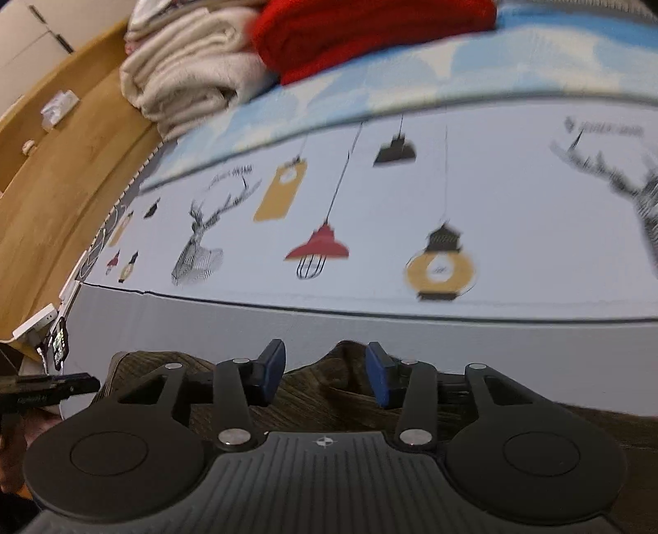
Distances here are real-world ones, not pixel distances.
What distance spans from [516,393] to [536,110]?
0.41 meters

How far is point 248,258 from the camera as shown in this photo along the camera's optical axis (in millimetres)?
387

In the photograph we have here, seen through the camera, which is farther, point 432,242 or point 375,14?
point 375,14

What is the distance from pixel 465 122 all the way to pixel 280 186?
28.0cm

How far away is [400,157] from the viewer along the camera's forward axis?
36.0cm

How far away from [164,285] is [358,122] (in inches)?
16.22

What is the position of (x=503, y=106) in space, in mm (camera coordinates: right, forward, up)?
(246, 325, 234)

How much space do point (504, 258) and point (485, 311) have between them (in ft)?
0.17

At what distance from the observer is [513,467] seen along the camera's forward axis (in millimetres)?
42

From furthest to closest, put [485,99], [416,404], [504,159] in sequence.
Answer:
[485,99] > [504,159] > [416,404]

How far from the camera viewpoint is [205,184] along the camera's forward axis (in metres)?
0.58

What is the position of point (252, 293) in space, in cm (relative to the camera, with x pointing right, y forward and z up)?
(-8.5, 35.0, -2.1)

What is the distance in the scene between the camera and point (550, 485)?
3.5 centimetres

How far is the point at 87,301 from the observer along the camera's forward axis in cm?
62.2

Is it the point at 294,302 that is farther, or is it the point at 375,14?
the point at 375,14

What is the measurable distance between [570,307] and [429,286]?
0.12m

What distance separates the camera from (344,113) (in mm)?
468

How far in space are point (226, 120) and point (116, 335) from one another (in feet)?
2.01

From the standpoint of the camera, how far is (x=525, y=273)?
0.710 feet

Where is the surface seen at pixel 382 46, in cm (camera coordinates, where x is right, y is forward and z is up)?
(12.5, 53.8, 51.1)

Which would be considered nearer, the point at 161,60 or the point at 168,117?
the point at 161,60

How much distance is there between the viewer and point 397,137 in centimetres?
38.5

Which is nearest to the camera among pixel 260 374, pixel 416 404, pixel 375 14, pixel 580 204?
pixel 416 404
